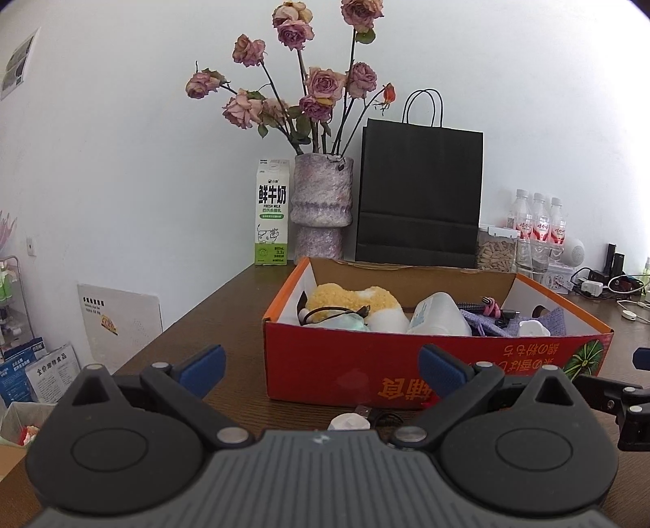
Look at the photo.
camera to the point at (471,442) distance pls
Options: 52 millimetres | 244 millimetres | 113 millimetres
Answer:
52 millimetres
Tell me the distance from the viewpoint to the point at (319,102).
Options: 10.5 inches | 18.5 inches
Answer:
18.5 inches
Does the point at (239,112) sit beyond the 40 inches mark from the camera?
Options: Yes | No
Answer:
No
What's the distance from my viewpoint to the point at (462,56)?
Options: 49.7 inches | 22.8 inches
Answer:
22.8 inches
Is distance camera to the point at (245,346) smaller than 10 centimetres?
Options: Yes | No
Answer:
No
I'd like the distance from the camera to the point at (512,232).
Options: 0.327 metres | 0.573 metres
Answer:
0.573 metres
